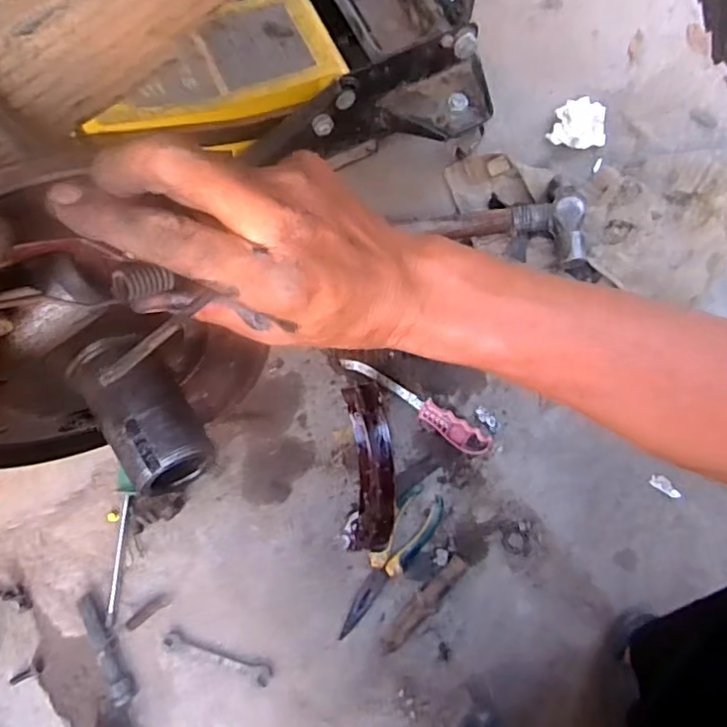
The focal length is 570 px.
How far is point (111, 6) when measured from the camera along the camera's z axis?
0.275 meters

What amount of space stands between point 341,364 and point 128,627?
0.402 meters

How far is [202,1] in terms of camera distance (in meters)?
0.296

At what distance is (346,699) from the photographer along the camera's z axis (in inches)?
25.53

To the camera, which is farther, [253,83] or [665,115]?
[665,115]

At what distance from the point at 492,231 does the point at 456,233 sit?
50mm

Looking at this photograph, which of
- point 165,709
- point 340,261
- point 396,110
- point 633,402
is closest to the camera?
point 340,261

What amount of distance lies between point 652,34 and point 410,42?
1.290 ft

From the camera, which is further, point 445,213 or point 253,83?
point 445,213

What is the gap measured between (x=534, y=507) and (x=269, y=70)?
59.9 cm

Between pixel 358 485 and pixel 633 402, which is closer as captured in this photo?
pixel 633 402

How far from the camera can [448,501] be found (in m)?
0.700

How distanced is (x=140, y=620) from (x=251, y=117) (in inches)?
23.58

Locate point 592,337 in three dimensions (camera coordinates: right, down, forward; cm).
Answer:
(11.4, -1.3, 28.0)

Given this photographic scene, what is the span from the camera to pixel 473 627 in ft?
2.141

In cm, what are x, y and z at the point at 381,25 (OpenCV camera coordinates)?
(2.3, -40.6, 70.4)

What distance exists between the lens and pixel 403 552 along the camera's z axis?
0.672 metres

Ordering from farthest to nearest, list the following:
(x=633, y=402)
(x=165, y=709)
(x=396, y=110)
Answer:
(x=396, y=110)
(x=165, y=709)
(x=633, y=402)

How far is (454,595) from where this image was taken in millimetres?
664

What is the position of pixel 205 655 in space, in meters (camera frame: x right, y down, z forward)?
(-0.185, 0.343, 0.672)

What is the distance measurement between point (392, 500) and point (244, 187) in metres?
0.509

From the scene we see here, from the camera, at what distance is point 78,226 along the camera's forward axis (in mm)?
232

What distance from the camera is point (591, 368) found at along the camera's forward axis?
0.284m
